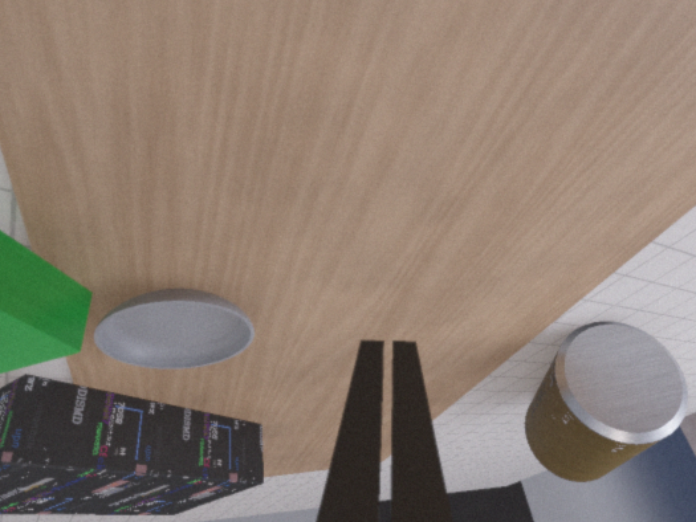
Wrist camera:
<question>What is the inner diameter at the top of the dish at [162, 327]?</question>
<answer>approximately 0.052 metres</answer>
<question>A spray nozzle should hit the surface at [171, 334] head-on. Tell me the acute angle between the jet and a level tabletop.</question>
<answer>approximately 90°</answer>
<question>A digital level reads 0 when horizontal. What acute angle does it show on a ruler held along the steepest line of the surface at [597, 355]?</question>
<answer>approximately 90°</answer>
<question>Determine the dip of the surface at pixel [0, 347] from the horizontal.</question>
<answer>approximately 0°</answer>
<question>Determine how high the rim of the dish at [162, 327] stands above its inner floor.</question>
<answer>approximately 0.007 metres</answer>
